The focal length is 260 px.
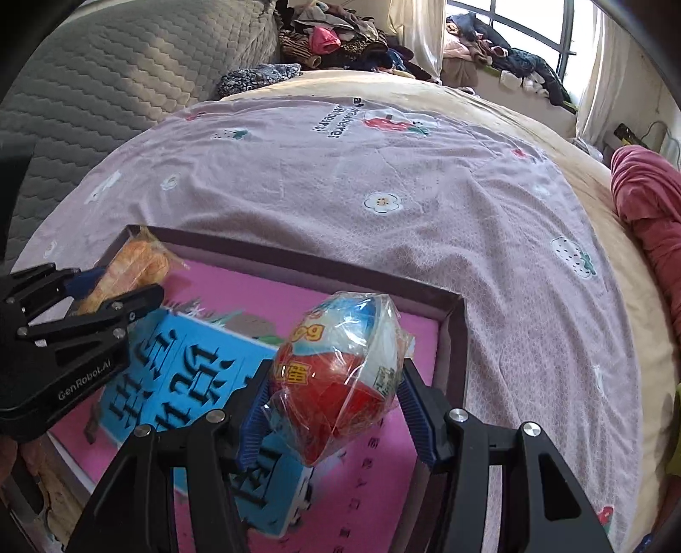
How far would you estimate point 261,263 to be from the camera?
0.601ft

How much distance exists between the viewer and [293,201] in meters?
0.230

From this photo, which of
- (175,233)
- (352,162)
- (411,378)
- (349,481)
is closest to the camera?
(411,378)

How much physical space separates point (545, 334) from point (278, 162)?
0.326m

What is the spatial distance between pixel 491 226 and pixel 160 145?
567 mm

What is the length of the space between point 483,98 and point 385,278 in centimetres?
246.1

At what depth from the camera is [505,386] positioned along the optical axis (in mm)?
140

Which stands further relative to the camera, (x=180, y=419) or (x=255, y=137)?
(x=255, y=137)

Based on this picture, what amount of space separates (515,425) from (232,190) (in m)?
0.323

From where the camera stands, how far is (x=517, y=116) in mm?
699

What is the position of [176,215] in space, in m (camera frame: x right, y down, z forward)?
(-0.171, -0.087, 0.230)

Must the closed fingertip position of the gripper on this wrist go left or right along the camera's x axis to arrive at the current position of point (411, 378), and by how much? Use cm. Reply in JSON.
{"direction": "right", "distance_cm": 2.6}

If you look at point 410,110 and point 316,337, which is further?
point 410,110

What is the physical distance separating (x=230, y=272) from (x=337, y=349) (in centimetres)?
13.8

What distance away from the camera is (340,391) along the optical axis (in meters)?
0.083

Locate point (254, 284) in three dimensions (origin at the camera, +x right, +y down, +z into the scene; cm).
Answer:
(-6.1, -0.9, 18.6)

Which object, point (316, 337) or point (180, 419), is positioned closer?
point (316, 337)

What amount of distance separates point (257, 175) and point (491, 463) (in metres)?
0.307

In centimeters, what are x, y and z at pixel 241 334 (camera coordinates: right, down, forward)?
(-6.4, 2.5, 16.6)

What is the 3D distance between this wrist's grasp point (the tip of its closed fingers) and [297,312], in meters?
0.059

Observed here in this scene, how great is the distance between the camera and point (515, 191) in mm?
265

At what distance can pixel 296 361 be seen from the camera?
88 mm

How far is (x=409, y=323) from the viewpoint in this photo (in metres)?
0.168

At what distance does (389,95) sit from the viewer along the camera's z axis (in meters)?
0.576

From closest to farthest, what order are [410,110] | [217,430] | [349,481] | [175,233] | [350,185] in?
[217,430] < [349,481] < [175,233] < [350,185] < [410,110]

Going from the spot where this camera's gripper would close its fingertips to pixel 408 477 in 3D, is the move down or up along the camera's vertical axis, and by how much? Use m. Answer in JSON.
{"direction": "down", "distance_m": 0.064}

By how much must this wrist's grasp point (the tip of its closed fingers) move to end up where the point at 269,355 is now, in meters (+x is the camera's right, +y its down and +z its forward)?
(-0.044, 0.000, 0.029)
